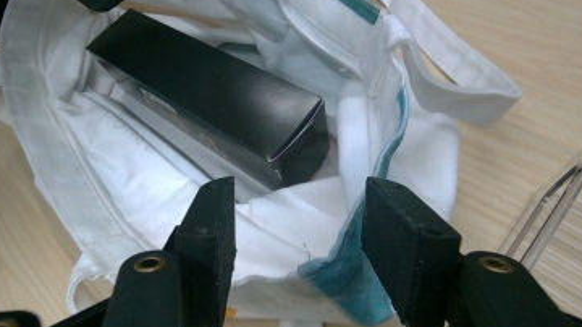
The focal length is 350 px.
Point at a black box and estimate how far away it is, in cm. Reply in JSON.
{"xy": [249, 115], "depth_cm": 19.8}
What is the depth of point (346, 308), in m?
0.116
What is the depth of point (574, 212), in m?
0.201
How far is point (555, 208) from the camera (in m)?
0.203
